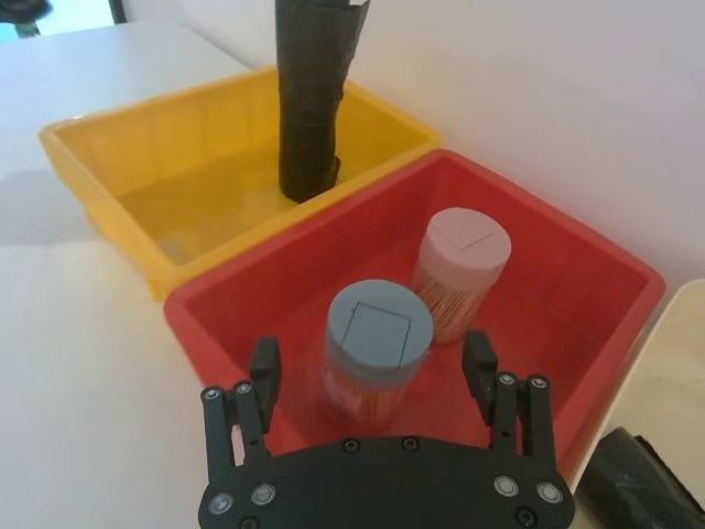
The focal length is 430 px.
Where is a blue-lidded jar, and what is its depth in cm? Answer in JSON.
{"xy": [377, 353], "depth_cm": 18.8}
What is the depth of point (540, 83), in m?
0.301
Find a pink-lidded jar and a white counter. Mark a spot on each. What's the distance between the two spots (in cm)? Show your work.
Pink-lidded jar: at (462, 270), depth ≈ 23.5 cm
White counter: at (100, 365), depth ≈ 25.8 cm
Offset across the image ≈ 21.8 cm
Depth offset = 25.8 − 23.5 = 2.3 cm
Total distance = √(offset across the image² + depth offset²) = √(21.8² + 2.3²) = 21.9 cm
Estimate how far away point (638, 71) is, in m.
0.256
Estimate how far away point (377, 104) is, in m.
0.367
